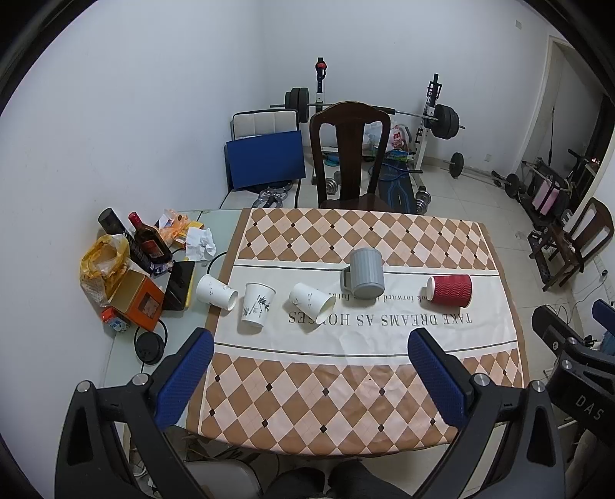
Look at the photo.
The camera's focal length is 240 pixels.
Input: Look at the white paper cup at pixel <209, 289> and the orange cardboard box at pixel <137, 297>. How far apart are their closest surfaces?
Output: 11.3 cm
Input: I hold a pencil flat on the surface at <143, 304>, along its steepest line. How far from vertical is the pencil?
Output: 1°
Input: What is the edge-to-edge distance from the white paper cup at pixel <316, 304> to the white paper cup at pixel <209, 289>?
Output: 12.9 cm
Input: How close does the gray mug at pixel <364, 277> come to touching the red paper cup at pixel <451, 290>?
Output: 12.8 cm
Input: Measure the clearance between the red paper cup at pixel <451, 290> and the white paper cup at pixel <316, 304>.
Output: 23.7 cm
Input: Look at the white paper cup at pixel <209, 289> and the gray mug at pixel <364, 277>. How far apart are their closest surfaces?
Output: 26.5 cm
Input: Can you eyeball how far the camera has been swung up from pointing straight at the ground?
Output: 39°
